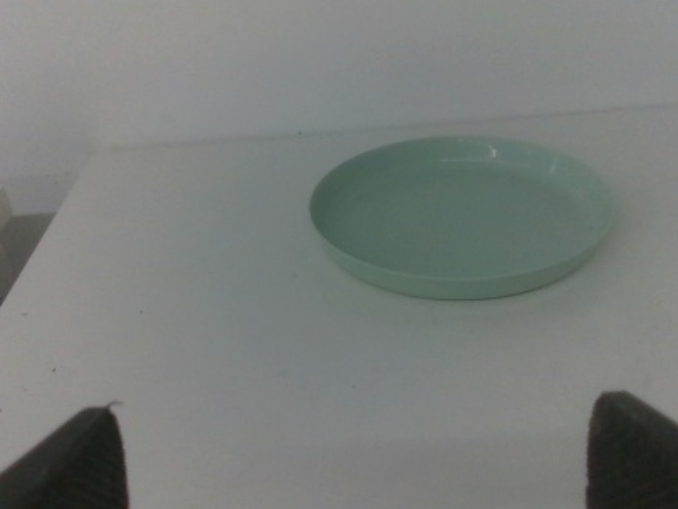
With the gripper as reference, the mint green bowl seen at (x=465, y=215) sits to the right.
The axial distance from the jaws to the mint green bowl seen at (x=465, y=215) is 0.36 meters.
